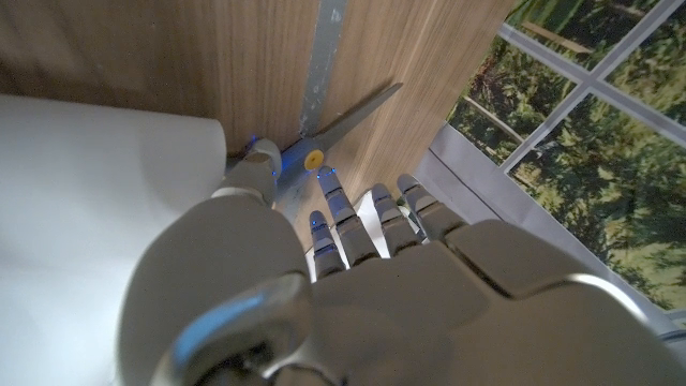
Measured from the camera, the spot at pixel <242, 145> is 5.5 inches away.
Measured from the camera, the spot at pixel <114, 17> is 3.0 inches away.
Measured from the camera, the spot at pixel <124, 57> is 3.3 inches away.
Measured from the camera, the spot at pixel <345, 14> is 5.2 inches away.
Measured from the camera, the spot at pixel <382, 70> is 7.2 inches away.
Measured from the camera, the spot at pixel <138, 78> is 3.5 inches away.
